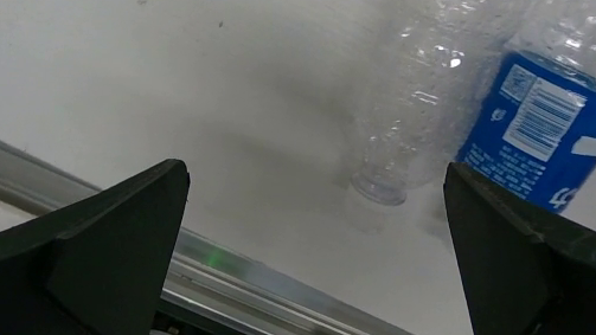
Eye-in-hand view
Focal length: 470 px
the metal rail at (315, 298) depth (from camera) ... 32.4 centimeters
